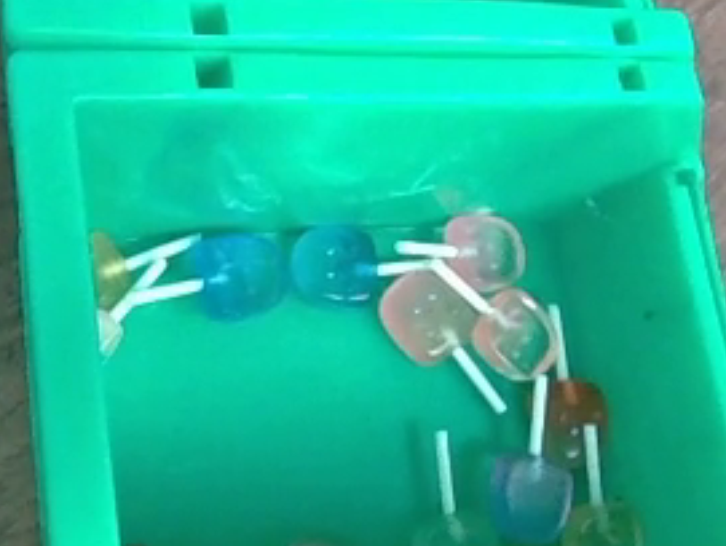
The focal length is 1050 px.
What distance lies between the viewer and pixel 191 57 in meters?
0.179

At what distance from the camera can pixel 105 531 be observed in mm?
153

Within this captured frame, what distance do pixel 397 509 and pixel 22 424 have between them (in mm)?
91

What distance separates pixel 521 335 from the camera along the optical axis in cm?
27.5

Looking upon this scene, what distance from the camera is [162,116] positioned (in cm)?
18.2

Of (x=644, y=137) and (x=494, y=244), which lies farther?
(x=494, y=244)

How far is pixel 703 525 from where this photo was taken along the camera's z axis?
0.835ft

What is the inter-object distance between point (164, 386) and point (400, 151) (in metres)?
0.077

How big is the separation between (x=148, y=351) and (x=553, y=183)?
0.106 metres

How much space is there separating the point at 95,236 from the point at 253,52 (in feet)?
0.226

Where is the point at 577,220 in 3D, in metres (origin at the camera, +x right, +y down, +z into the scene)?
(0.056, -0.014, 0.287)

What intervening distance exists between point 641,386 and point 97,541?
160 millimetres

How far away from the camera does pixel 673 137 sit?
9.66 inches

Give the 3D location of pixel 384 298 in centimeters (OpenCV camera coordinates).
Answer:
(0.5, 0.6, 26.6)

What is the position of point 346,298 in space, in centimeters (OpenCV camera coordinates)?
(-0.4, 0.6, 25.9)

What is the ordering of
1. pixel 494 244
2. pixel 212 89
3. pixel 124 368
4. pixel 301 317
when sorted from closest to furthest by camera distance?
1. pixel 212 89
2. pixel 124 368
3. pixel 301 317
4. pixel 494 244

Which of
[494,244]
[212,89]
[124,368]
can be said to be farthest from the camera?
[494,244]

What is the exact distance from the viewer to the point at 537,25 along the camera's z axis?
0.210 m

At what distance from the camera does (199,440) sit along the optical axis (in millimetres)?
240

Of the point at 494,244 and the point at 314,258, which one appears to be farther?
the point at 494,244

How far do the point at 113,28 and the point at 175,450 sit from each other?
0.104 meters

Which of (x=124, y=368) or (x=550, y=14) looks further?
(x=124, y=368)

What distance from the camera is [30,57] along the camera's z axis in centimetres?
16.8
